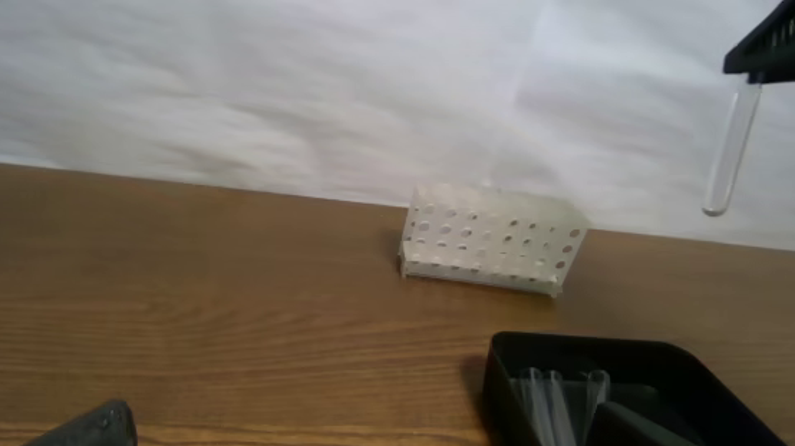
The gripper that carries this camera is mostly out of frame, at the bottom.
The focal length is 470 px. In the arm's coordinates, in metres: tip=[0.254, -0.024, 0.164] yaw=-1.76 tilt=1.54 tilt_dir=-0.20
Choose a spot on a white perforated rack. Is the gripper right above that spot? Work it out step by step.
White perforated rack: pixel (492, 237)
Where the gripper would land: below the picture
Gap right in the picture ≈ 0.142 m
Gap up in the picture ≈ 0.382 m
Picture right, in the arm's axes = (cos(yaw), sin(yaw)) = (cos(-1.76), sin(-1.76)) = (-0.188, -0.982)
Picture up, in the arm's axes = (-sin(yaw), cos(yaw)) = (0.982, -0.188)
Move = gap right · picture right + gap up · picture up = 0.142 · (-0.188, -0.982) + 0.382 · (0.982, -0.188) = (0.348, -0.211) m
Goal = tip + move = (0.254, -0.024) + (0.348, -0.211) = (0.602, -0.235) m
Length of the move = √(0.348² + (-0.211)²) = 0.407 m
Lined up (within 0.02 m)? 0.407 ≥ 0.02, so no
